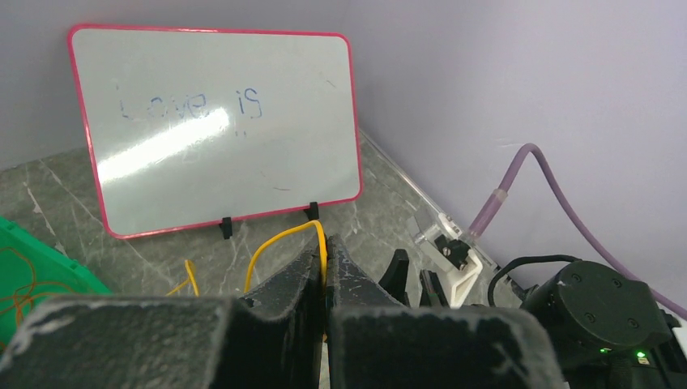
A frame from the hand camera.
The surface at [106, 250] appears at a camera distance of 50.6 centimeters.
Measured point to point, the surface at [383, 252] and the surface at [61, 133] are 57.4 centimeters apart.
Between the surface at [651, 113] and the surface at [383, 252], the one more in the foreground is the surface at [651, 113].
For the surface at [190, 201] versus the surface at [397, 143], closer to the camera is the surface at [190, 201].
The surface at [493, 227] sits 75.0 centimeters from the camera.
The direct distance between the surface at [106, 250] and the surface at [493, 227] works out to 71.4 centimeters.
